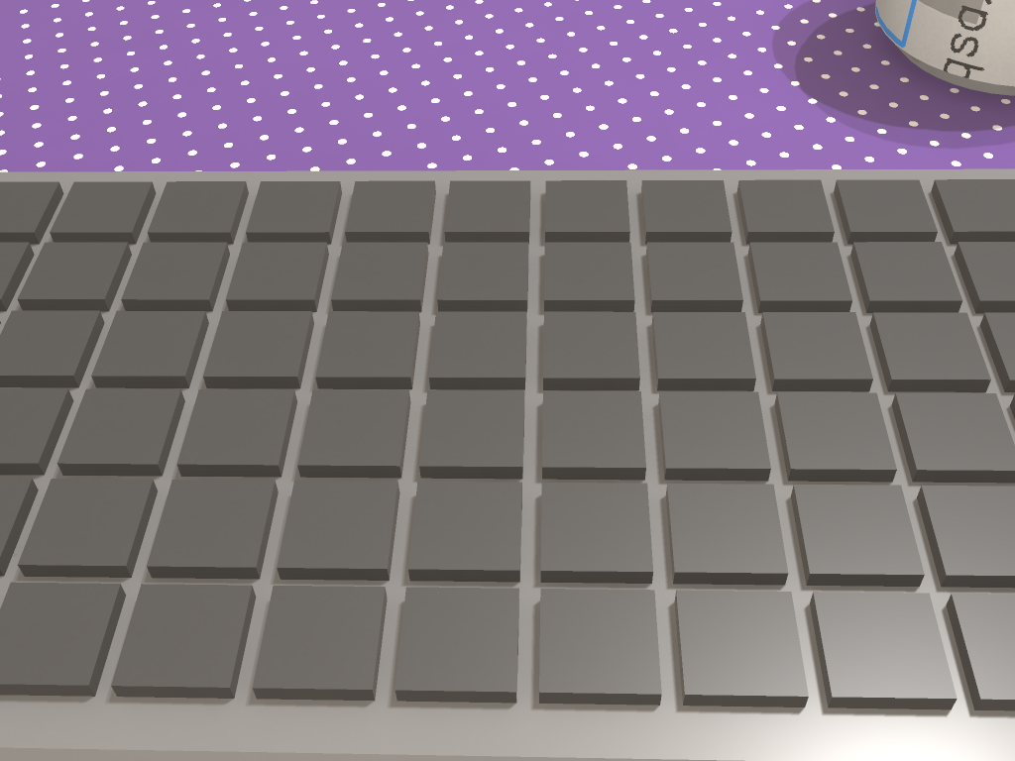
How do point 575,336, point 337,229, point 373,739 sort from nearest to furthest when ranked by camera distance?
1. point 373,739
2. point 575,336
3. point 337,229

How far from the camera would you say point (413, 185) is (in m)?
0.23

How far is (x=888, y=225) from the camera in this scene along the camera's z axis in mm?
213

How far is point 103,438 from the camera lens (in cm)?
18.2

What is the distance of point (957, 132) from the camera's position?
26.2 cm

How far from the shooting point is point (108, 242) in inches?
8.65

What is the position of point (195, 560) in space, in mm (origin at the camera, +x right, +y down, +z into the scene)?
(-45, 26, 165)

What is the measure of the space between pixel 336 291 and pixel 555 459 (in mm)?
55

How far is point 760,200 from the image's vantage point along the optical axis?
0.22 meters

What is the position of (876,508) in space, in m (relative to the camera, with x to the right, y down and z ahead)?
(0.055, 0.019, 0.168)

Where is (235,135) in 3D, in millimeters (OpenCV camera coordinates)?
(-64, -58, 269)

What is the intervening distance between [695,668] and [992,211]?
0.381 ft

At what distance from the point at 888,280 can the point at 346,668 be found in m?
0.12

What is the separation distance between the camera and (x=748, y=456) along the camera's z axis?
176mm

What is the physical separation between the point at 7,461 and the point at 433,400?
68 millimetres

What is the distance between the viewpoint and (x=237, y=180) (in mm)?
233

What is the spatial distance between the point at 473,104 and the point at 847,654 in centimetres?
17.0

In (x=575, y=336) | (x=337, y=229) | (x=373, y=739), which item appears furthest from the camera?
(x=337, y=229)

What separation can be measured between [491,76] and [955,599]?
0.18m

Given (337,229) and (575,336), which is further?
(337,229)

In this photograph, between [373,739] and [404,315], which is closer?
[373,739]

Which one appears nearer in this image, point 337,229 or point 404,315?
point 404,315

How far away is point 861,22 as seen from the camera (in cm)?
29.7
